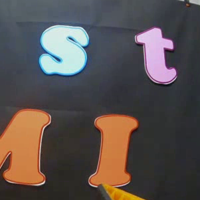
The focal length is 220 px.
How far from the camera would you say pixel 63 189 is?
2.251 ft

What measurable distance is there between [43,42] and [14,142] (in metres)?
0.464

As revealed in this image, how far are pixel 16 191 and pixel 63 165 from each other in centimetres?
20.1

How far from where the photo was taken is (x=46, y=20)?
0.872m

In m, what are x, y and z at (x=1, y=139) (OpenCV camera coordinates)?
(-0.341, 0.161, 0.695)

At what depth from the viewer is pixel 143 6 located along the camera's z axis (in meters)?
0.974

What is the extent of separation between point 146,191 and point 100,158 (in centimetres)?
23.5

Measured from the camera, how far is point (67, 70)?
2.626 feet

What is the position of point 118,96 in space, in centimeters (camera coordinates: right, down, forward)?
(7.0, -1.7, 80.5)

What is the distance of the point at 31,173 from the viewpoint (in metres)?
0.679

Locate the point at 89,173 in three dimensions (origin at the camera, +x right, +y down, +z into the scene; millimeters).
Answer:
(-26, 289, 713)

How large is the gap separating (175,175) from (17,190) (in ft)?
1.945

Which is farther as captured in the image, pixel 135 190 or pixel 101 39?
pixel 101 39

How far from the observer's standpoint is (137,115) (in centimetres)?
79.8

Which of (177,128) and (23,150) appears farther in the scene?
(177,128)

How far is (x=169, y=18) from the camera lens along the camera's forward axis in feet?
3.187

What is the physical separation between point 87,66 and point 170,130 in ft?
1.388

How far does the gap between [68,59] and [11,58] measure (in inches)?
8.96

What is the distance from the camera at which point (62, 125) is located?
73.9 centimetres

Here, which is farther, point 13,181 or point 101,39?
point 101,39

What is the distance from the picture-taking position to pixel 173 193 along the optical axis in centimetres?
74.9
